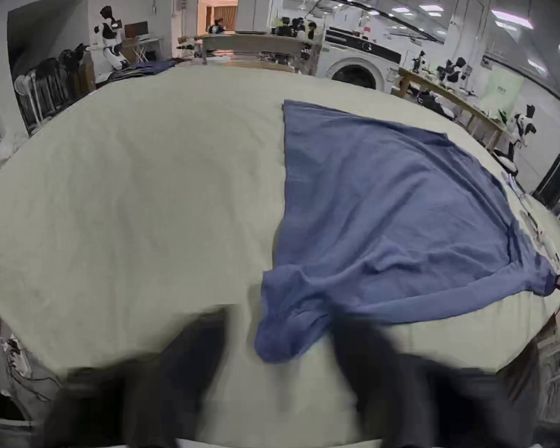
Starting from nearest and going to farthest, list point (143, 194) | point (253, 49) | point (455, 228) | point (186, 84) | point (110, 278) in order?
point (110, 278), point (143, 194), point (455, 228), point (186, 84), point (253, 49)

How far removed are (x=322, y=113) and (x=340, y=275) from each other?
0.370 m

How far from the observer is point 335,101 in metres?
0.532

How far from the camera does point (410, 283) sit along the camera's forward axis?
17.9 centimetres

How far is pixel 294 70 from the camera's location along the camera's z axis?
1.417 m

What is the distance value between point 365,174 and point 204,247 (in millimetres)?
238

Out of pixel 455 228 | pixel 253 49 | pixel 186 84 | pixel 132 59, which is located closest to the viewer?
pixel 455 228

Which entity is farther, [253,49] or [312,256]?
[253,49]

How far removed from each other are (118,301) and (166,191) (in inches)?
5.06

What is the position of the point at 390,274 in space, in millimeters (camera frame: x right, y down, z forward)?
(109, 51, 182)

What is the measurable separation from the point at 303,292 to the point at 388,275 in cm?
9.1

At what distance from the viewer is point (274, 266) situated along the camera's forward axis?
6.80 inches

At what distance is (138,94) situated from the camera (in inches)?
16.73

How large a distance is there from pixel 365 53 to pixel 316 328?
155.4 centimetres

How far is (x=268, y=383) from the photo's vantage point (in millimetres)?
116

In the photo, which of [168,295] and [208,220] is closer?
[168,295]

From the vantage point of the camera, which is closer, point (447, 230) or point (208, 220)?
point (208, 220)

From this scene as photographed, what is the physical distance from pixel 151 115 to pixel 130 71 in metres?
0.613

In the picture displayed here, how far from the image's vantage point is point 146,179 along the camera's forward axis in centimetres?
21.5

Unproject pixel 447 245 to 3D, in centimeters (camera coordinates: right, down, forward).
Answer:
(22.1, 3.0, 21.5)

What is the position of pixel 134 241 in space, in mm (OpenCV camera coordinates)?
(-137, 18, 164)

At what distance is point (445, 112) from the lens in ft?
9.136

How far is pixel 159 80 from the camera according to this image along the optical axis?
533mm
